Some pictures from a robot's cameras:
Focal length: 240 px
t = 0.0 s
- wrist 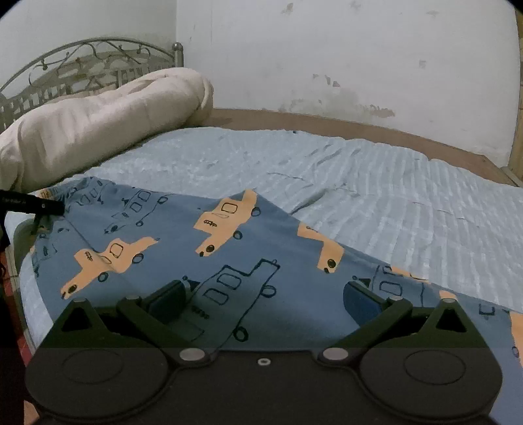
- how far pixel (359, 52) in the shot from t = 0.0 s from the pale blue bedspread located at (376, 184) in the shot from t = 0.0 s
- about 45.5 in
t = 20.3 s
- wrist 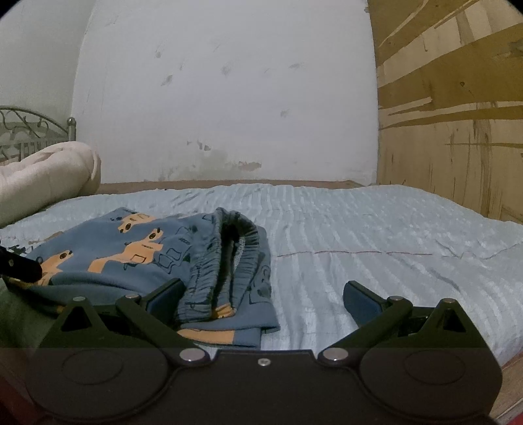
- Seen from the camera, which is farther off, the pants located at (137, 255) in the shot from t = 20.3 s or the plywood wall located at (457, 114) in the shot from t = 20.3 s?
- the plywood wall
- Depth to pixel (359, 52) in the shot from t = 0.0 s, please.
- about 39.8 in
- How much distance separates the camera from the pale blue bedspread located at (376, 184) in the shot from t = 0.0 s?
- about 13.0 in
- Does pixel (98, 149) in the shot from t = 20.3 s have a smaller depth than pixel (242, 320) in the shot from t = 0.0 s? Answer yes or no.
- no
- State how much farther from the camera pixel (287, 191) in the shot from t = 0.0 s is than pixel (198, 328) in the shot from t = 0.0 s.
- about 7.3 in
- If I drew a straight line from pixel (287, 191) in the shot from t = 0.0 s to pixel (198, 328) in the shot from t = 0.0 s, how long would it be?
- about 8.7 in
